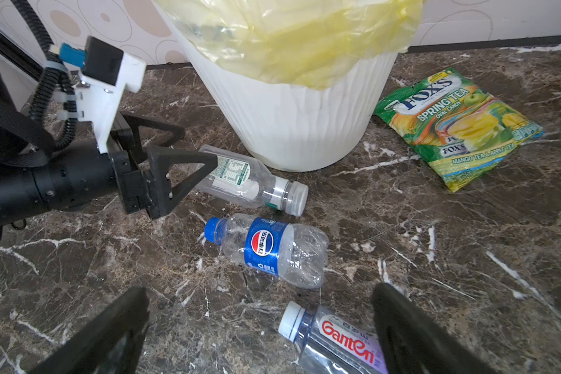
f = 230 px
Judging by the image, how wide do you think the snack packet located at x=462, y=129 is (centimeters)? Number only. 14.0
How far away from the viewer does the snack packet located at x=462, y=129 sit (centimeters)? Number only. 28.9
